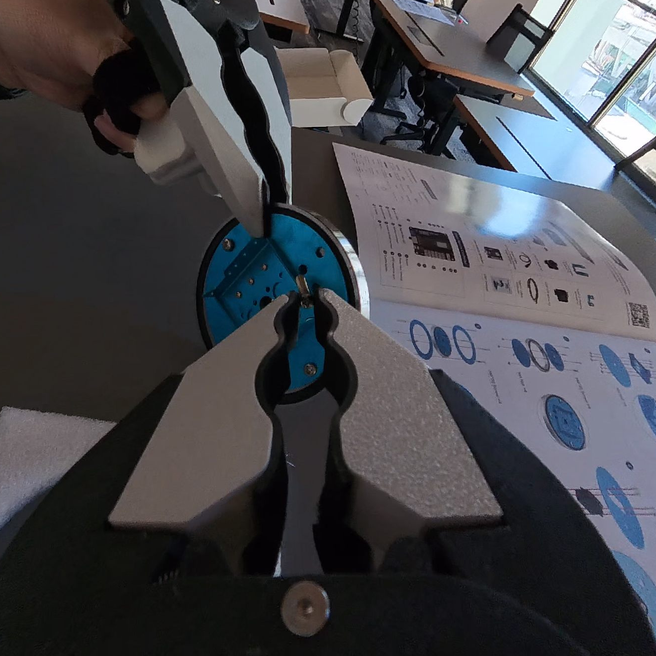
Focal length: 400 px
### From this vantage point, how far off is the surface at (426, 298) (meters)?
0.296m

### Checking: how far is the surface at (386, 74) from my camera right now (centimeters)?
319.7cm

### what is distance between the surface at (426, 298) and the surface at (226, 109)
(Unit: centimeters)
18.6cm

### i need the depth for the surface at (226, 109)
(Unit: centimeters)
16.7cm

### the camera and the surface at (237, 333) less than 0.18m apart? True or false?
true

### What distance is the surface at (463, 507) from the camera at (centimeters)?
6.7cm

